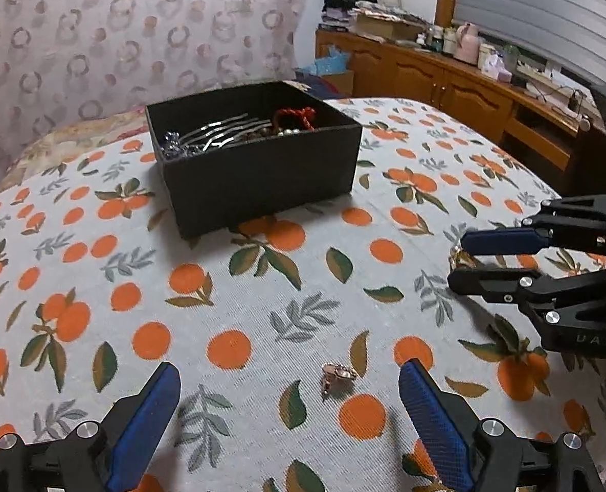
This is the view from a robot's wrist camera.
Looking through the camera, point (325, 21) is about 1.9 m away.
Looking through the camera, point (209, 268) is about 0.2 m away.
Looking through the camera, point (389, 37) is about 1.5 m away.
